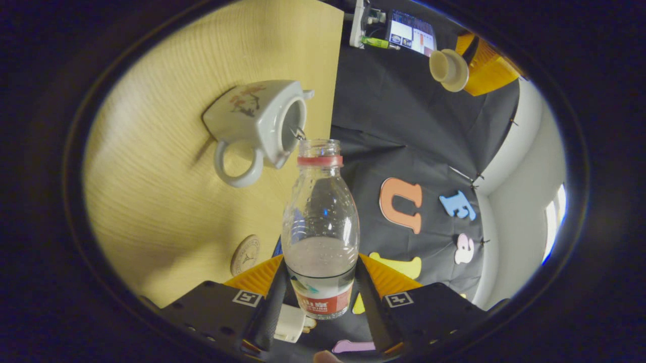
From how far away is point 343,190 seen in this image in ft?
0.362

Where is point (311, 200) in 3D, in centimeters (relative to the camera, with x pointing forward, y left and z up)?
(10.3, 0.9, -1.1)

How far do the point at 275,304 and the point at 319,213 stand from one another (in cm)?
7.6

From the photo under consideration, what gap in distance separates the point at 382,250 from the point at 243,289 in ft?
2.389

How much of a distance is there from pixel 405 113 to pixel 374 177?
1.678 feet

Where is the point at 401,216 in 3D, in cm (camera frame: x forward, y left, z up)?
(79.6, -41.7, -19.3)

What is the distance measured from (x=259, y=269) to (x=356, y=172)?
0.832 meters

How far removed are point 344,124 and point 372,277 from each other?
3.513ft

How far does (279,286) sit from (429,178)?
4.017ft

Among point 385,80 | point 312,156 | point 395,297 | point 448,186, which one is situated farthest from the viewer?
point 448,186

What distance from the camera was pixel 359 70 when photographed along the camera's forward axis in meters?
0.691

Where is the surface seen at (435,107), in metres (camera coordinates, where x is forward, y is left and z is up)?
(0.768, -0.734, 0.586)

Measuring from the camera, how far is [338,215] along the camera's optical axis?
0.103 meters

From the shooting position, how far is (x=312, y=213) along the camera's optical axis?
4.01 inches

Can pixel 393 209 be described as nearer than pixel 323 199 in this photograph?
No

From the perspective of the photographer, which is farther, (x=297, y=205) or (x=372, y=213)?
(x=372, y=213)

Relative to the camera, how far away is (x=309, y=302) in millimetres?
111

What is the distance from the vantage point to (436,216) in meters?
0.845

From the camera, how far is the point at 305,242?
0.102 meters

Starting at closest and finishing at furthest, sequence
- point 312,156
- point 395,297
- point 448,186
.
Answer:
1. point 395,297
2. point 312,156
3. point 448,186

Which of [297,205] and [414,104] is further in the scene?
[414,104]

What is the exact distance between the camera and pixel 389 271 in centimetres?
9.6

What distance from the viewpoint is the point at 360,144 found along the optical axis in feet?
3.323
